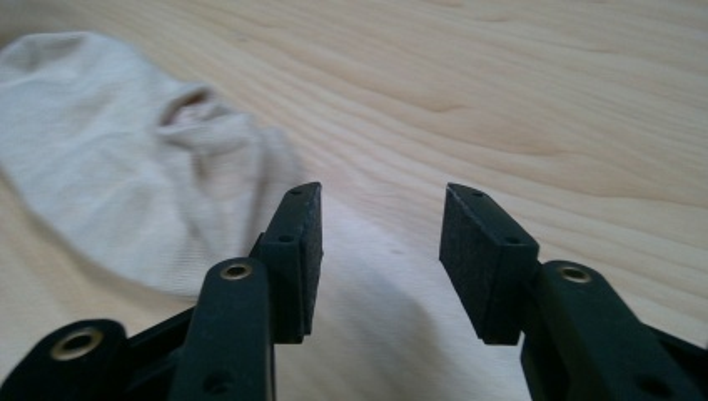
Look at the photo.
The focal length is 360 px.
In this photo, of point (341, 27) and the cloth at (117, 157), the more distant one is point (341, 27).
Taking depth into account, point (268, 147) and the cloth at (117, 157) are 62 millimetres apart.
The vector from point (262, 74) to point (92, 201) has a length of 105 millimetres.
The image puts point (262, 74) at a depth of 199 millimetres.
The camera is separated from point (687, 266) by 128 millimetres.
